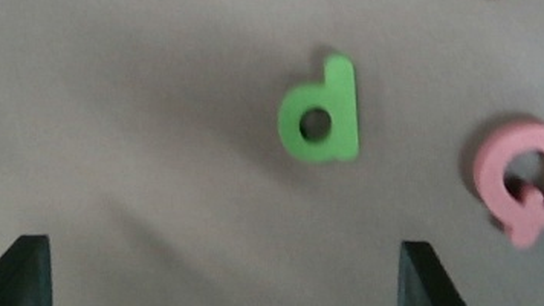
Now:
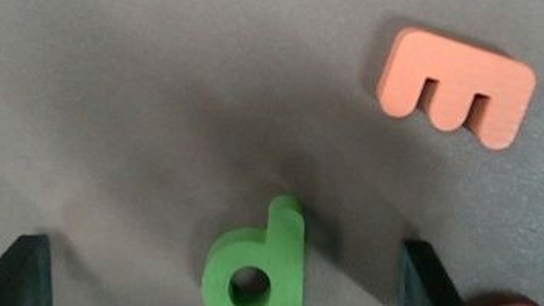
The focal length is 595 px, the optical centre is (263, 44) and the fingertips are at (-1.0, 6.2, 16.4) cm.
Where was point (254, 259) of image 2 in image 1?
[316, 100]
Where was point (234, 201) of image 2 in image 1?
[294, 63]
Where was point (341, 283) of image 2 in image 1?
[387, 118]
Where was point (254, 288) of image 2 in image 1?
[319, 125]
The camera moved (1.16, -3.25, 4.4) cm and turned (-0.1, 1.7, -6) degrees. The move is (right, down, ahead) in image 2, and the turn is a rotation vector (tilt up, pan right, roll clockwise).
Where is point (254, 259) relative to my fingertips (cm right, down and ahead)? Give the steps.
Same point in image 1: (316, 100)
Lens distortion: small
Corrected for the turn = (316, 100) rotated by (0.1, -1.7, 6) degrees = (292, 103)
Shift in y = 103 - 259 = -156 px
Pixels from centre = 103 - 44 = 59 px
Depth = (focal length * move down - pixels from centre * move ahead) / shift = (595 * (-3.25) - 59 * 4.4) / (-156) = (-1933.75 - 259.6) / (-156) = -2193.35 / (-156) = 14.1 cm
Right of the camera = (x - centre x) * depth / focal length = (254 - 263) * 14.1 / 595 = -0.2 cm
Down from the camera = (y - centre y) * depth / focal length = (259 - 44) * 14.1 / 595 = 5.1 cm
From the fingertips = (right, down, depth) - fingertips = (-0.2, 5.1, 14.1) - (-1.0, 6.2, 16.4) = (0.8, -1.1, -2.3) cm
If I closed now, would that point be between the fingertips? maybe
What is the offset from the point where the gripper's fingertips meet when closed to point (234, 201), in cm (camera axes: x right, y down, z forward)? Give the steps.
Same point in image 1: (294, 63)
Lens distortion: small
Corrected for the turn = (294, 63) rotated by (0.1, -1.7, 6) degrees = (274, 64)
Shift in y = 64 - 201 = -137 px
Pixels from centre = 64 - 44 = 20 px
Depth = (focal length * move down - pixels from centre * move ahead) / shift = (595 * (-3.25) - 20 * 4.4) / (-137) = (-1933.75 - 88) / (-137) = -2021.75 / (-137) = 14.8 cm
Right of the camera = (x - centre x) * depth / focal length = (234 - 263) * 14.8 / 595 = -0.7 cm
Down from the camera = (y - centre y) * depth / focal length = (201 - 44) * 14.8 / 595 = 3.9 cm
From the fingertips = (right, down, depth) - fingertips = (-0.7, 3.9, 14.8) - (-1.0, 6.2, 16.4) = (0.3, -2.3, -1.6) cm
If I closed now, would that point be between the fingertips? no
